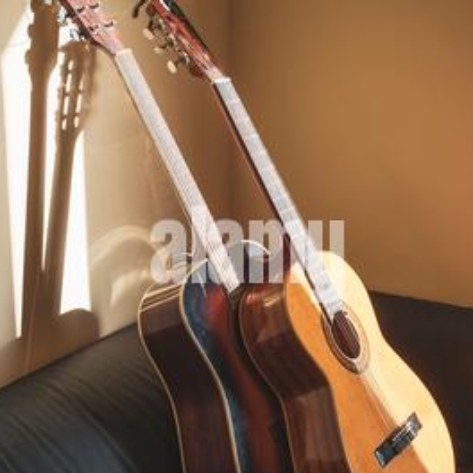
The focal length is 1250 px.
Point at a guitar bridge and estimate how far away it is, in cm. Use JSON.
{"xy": [398, 439], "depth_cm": 202.9}
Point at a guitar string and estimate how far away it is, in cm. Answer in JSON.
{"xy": [309, 242], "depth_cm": 208.8}
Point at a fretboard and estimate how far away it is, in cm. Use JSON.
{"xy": [178, 171], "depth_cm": 202.7}
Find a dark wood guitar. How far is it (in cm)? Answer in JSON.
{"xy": [205, 352], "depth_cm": 195.8}
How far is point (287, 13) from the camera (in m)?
2.533
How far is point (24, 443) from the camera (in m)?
1.929
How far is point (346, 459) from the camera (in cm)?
195.5
